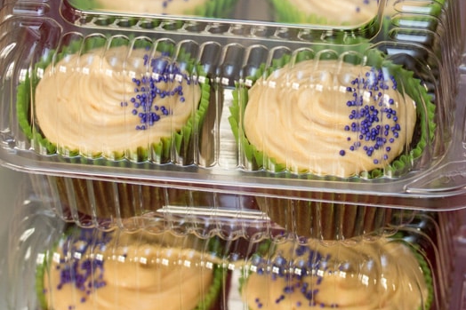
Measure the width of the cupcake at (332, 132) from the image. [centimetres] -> 6.5
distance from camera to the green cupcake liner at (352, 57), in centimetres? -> 59.7
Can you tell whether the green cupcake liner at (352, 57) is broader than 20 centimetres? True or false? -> False.
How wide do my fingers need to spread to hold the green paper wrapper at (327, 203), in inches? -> 2.7
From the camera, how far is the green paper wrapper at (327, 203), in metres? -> 0.597
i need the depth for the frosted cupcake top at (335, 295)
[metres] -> 0.610
